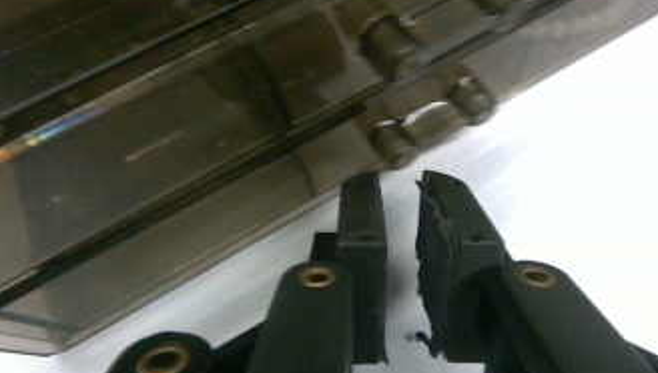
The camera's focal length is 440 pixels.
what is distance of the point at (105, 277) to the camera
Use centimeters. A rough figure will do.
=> About 10 centimeters.
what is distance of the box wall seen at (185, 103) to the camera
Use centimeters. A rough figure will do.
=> About 8 centimeters.
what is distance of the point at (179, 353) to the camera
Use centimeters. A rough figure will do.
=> About 6 centimeters.
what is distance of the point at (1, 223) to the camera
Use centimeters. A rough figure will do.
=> About 8 centimeters.
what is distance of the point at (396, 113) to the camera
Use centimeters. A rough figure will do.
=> About 11 centimeters.
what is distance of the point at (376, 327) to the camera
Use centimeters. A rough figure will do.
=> About 8 centimeters.
